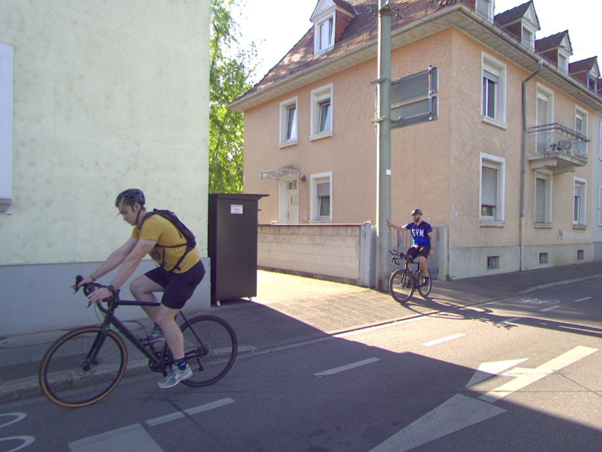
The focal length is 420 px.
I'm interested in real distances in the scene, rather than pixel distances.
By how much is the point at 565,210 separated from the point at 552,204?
1208 mm

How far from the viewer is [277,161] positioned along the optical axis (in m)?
18.8

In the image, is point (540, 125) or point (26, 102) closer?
point (26, 102)

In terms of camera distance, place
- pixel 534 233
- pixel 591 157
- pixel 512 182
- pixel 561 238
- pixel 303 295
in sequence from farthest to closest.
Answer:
pixel 591 157 → pixel 561 238 → pixel 534 233 → pixel 512 182 → pixel 303 295

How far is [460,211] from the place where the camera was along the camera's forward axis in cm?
1234

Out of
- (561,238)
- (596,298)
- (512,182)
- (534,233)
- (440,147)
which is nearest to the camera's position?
(596,298)

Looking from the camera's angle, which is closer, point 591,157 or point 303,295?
point 303,295

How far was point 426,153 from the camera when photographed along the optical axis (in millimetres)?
12653

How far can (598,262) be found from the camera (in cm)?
1802

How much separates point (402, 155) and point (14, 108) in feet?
34.5

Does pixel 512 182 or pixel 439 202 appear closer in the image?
pixel 439 202

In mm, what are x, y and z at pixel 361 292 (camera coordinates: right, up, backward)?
(1331, -1394, -9022)

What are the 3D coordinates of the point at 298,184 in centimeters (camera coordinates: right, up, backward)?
(-8, 168, -1762)

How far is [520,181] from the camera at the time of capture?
1476 centimetres

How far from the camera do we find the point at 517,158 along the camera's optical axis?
14.5m

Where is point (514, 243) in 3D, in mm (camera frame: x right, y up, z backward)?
(7530, -590, -14505)

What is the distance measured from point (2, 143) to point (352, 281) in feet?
24.3

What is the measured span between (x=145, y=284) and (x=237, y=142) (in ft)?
89.3

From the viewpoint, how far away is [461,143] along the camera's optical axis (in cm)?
1232

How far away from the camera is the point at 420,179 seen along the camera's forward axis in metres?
12.8

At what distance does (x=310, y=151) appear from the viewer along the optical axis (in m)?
17.0

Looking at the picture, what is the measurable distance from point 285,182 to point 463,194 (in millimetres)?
8410

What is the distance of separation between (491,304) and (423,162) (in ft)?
17.7
